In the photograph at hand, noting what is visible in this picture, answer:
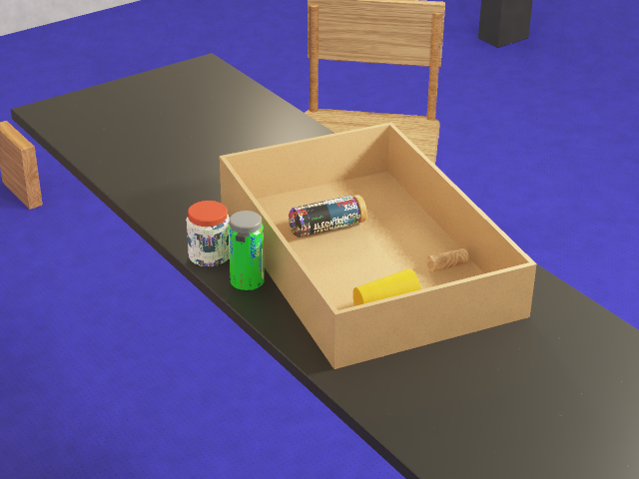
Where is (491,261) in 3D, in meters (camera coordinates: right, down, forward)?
(0.333, 0.043, 2.337)

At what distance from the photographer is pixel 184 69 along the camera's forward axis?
3.15 m

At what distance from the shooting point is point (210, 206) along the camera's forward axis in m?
2.38

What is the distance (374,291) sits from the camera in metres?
2.22

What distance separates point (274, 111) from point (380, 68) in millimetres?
2368

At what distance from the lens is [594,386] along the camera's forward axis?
2095 millimetres

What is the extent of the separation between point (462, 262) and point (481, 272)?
0.04 m

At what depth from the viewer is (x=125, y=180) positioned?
8.772 feet

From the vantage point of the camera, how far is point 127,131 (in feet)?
9.40

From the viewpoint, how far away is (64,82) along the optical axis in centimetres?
511.4

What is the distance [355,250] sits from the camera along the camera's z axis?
8.002 feet

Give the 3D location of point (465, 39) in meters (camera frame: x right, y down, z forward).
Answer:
(0.669, -0.915, 5.524)

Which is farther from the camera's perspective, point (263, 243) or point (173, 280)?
point (173, 280)

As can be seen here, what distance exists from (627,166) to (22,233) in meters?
2.23

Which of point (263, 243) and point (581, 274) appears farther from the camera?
point (581, 274)

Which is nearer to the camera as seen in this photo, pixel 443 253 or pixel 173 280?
pixel 443 253

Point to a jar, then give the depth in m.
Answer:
[246,250], 2.267 m

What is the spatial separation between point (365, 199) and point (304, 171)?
0.15 metres
